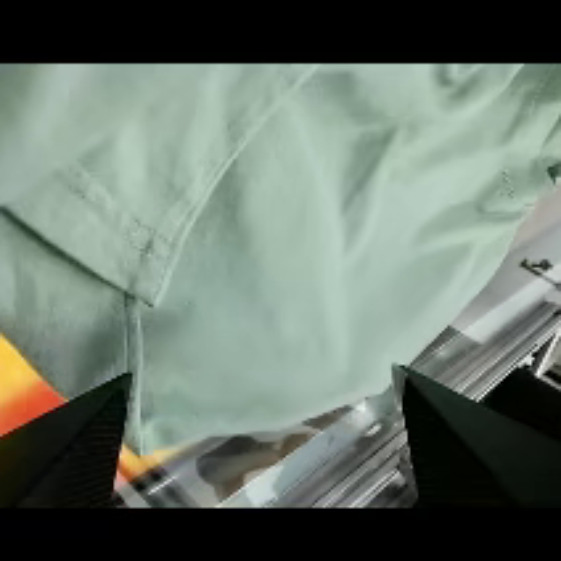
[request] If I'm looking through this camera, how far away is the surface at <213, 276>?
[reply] Looks like 225 mm.
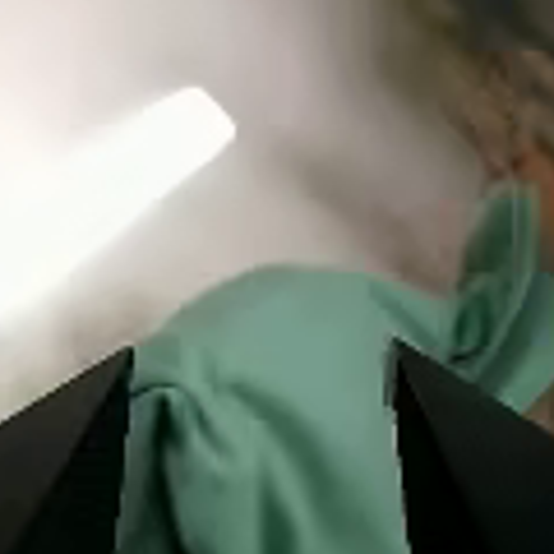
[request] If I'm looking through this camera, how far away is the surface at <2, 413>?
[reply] Looks like 477 mm.
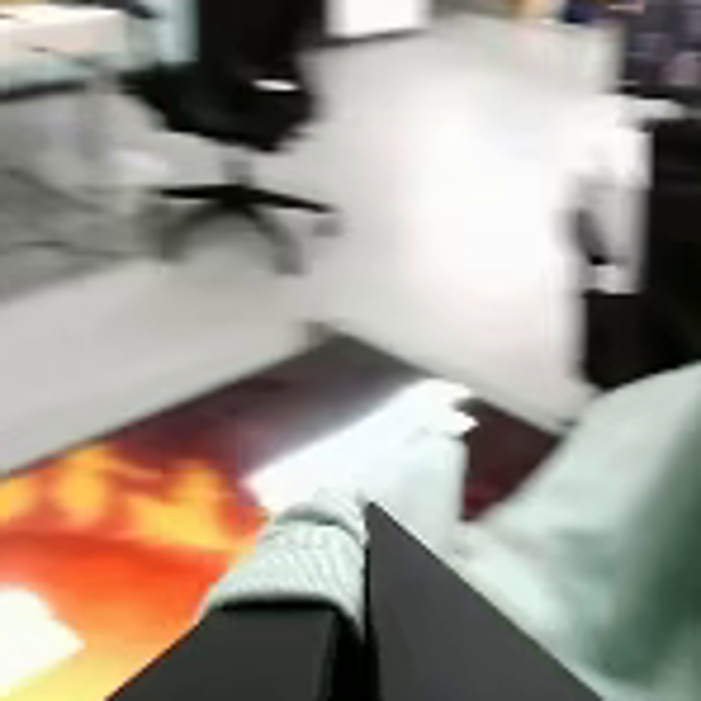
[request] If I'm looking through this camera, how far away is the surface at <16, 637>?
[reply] Looks like 989 mm.
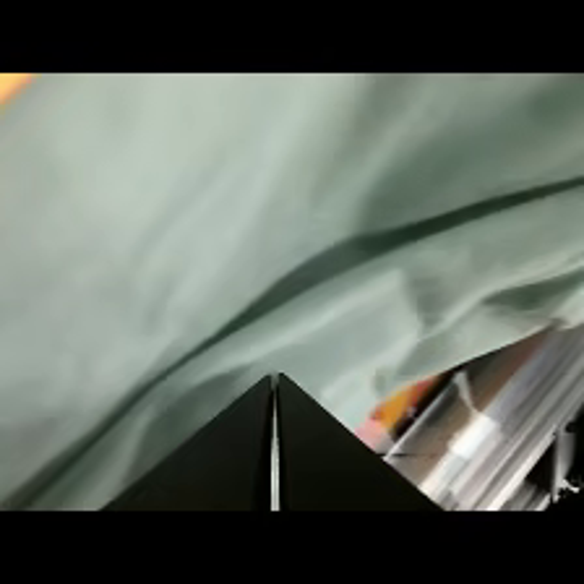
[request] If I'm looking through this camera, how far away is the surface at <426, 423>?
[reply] Looks like 370 mm.
